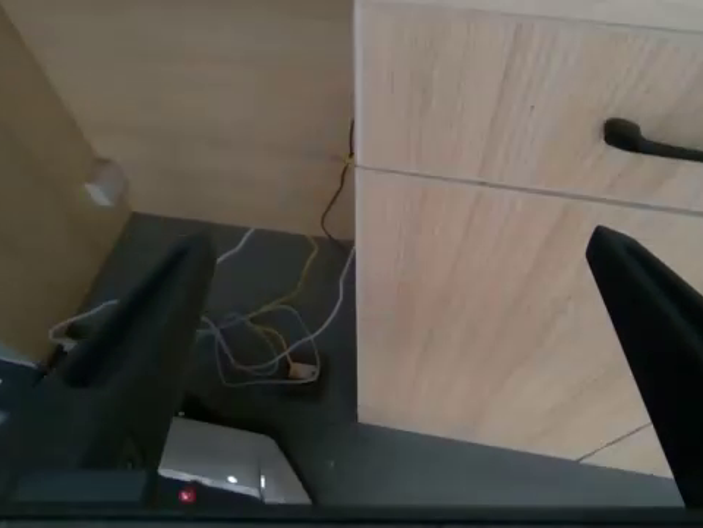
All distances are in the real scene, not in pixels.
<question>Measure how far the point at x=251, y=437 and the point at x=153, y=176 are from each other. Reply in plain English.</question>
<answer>approx 0.68 m</answer>
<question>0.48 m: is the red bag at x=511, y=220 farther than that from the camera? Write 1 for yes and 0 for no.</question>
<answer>I can't answer that: there isn't a red bag in the photo.</answer>
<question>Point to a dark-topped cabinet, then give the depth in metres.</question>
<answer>There isn't a dark-topped cabinet in this view.</answer>
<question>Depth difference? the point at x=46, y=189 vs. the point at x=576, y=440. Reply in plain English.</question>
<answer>Roughly 0.22 m.</answer>
